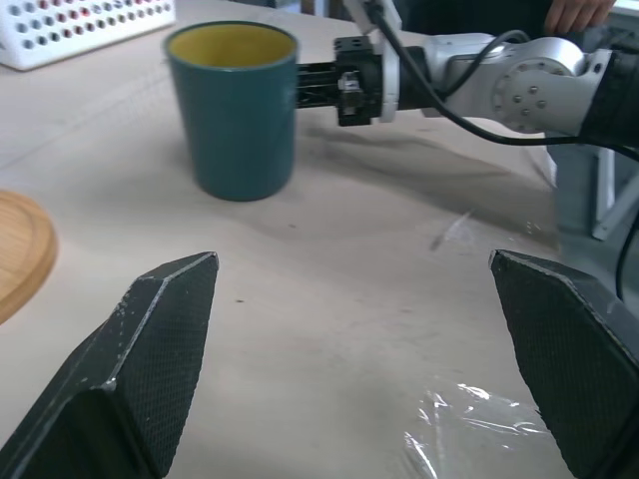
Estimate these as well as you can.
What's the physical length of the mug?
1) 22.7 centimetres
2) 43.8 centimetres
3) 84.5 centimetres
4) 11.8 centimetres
4)

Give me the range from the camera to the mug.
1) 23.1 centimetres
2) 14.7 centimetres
1)

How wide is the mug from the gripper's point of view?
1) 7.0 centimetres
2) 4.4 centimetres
1)

